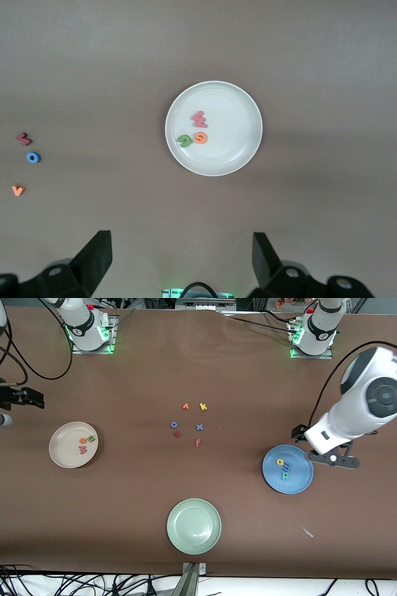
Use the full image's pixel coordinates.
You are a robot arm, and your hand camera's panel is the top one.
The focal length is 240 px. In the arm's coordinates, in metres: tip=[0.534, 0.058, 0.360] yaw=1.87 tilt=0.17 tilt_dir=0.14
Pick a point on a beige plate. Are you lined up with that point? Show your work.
Beige plate: at (232, 112)
Spot straight below the gripper: (197, 130)
Error right in the picture ≈ 0.073 m
Error up in the picture ≈ 0.038 m
Picture right, in the arm's axes = (cos(yaw), sin(yaw)) = (cos(1.87), sin(1.87)) = (-0.295, 0.956)
Picture up, in the arm's axes = (-sin(yaw), cos(yaw)) = (-0.956, -0.295)
Move = error right · picture right + error up · picture up = 0.073 · (-0.295, 0.956) + 0.038 · (-0.956, -0.295) = (-0.058, 0.059) m
Goal = tip + move = (0.534, 0.058) + (-0.058, 0.059) = (0.476, 0.117) m
Length of the move = √((-0.058)² + 0.059²) = 0.083 m
Lined up (within 0.02 m)? 0.083 ≥ 0.02, so no
